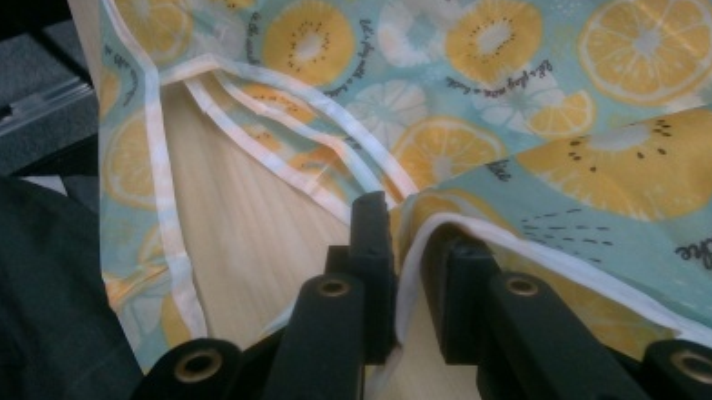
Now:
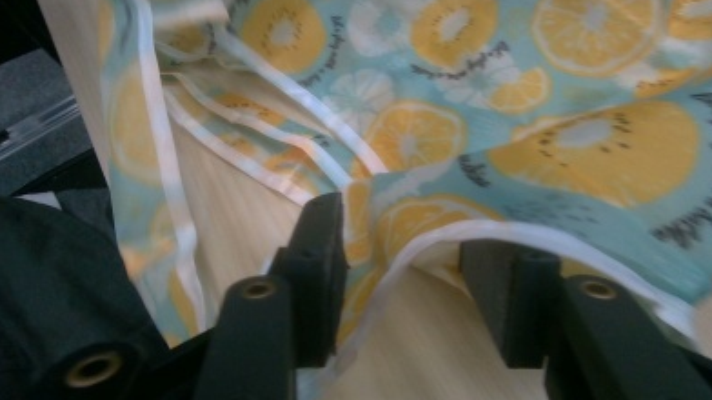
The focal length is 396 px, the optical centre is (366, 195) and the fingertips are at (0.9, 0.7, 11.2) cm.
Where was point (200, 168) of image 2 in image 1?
[219, 163]
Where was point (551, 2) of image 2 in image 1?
[601, 22]
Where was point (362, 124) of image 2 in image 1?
[389, 137]
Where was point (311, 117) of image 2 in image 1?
[336, 124]
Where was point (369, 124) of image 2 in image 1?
[398, 138]
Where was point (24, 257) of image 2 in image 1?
[25, 244]
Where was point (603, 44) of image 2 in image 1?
[655, 72]
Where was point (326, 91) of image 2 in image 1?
[352, 99]
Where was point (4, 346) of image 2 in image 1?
out of view
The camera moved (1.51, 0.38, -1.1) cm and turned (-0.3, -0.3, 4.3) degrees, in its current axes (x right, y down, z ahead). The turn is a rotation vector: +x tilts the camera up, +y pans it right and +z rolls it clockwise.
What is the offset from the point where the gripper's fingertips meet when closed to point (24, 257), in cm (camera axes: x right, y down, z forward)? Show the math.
Same point in image 1: (25, 244)
Lens distortion: small
Corrected for the turn = (25, 244) rotated by (0.3, 0.3, -4.3) degrees = (33, 267)
Disparity in y = 267 − 257 = 10 px
Pixels from centre = 267 − 195 = 72 px
Depth = (focal length × move down − pixels from centre × move ahead) ÷ disparity = (396 × 0.38 − 72 × (-1.1)) ÷ 10 = (150.48 − (-79.2)) ÷ 10 = 229.68 ÷ 10 = 23.0 cm
Right of the camera ≈ -20.1 cm
Down from the camera ≈ 3.6 cm
Offset = (right, down, depth) − fingertips = (-20.1, 3.6, 23.0) − (0.9, 0.7, 11.2) = (-21.0, 2.9, 11.8) cm
Would the fingertips close on that exact spot? no
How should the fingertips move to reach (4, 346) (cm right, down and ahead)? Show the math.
Same point in image 1: out of view, so can't triangulate
Depth ≈ 20.6 cm
Right of the camera ≈ -19.0 cm
Down from the camera ≈ 7.9 cm
Offset = (right, down, depth) − fingertips = (-19.0, 7.9, 20.6) − (0.9, 0.7, 11.2) = (-19.9, 7.2, 9.4) cm
Would the fingertips close on that exact spot? no
